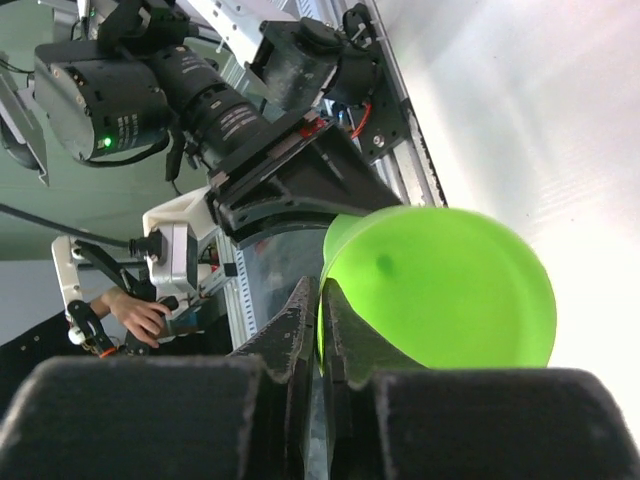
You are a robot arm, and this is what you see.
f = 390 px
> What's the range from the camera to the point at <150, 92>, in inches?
approximately 9.8 in
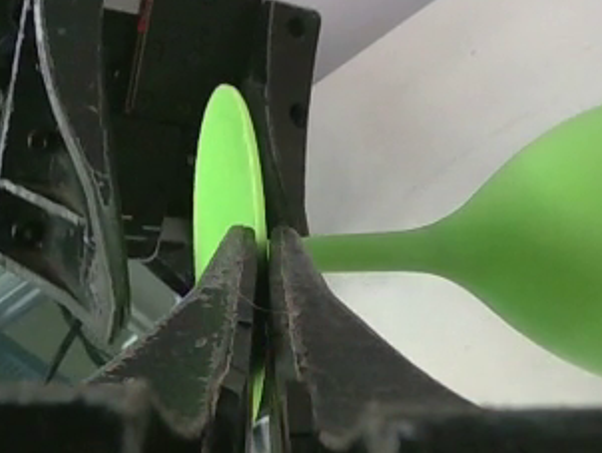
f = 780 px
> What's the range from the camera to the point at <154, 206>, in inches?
approximately 10.8 in
